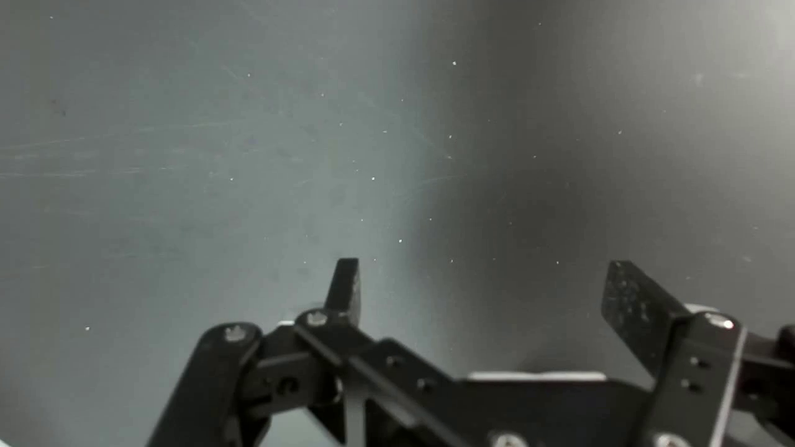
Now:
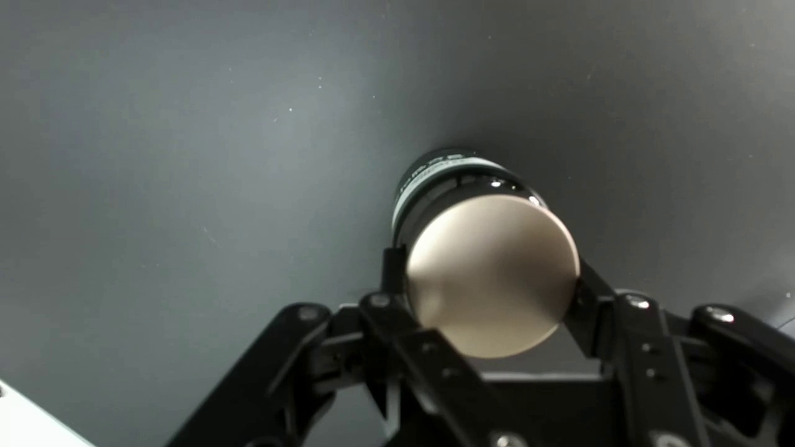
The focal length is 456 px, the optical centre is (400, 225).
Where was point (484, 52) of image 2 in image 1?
[518, 311]
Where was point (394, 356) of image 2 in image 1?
on the gripper
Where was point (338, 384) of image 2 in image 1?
on the gripper
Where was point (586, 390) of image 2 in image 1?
on the gripper
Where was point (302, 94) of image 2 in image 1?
hidden
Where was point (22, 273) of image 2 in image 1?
out of view
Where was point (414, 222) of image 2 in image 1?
moved
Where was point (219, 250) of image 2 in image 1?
out of view
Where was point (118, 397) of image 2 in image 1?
out of view
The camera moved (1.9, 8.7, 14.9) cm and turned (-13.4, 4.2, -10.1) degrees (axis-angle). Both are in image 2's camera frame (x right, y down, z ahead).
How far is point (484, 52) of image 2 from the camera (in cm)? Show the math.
In image 1: (518, 311)
Lens distortion: small
Without the rotation = (518, 311) rotated by (13.4, -4.2, 10.1) degrees = (474, 219)
Disparity in y = 219 - 52 = 167 px
Pixels from centre = 219 - 225 = -6 px
Depth = (focal length * move down - pixels from centre * move ahead) / disparity = (456 * 8.7 - (-6) * 14.9) / 167 = (3967.2 - (-89.4)) / 167 = 4056.6 / 167 = 24.3 cm
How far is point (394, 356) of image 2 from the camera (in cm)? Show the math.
In image 1: it moves with the camera, so can't triangulate
Depth by eye: about 9.8 cm
